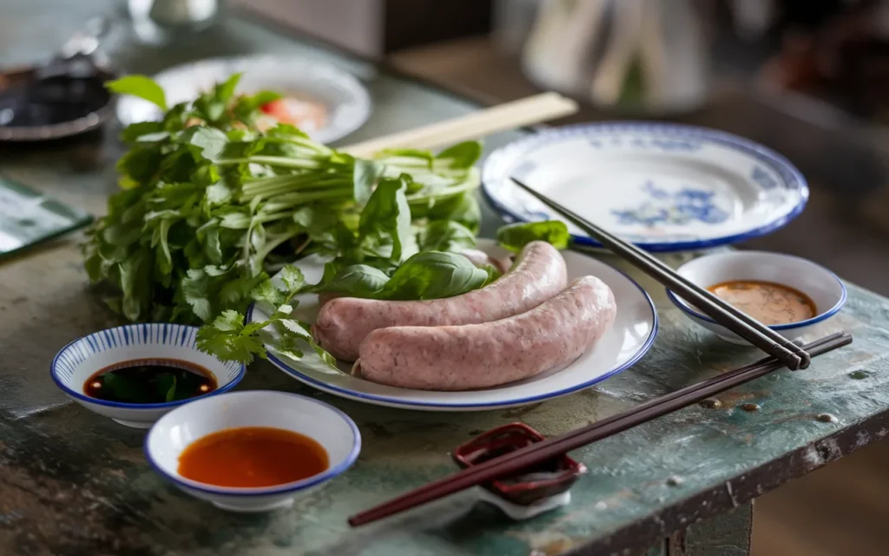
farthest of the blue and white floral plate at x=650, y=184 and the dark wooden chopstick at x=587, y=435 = the blue and white floral plate
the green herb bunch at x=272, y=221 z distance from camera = 880 mm
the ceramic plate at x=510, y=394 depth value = 754 mm
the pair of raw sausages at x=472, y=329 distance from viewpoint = 755 mm
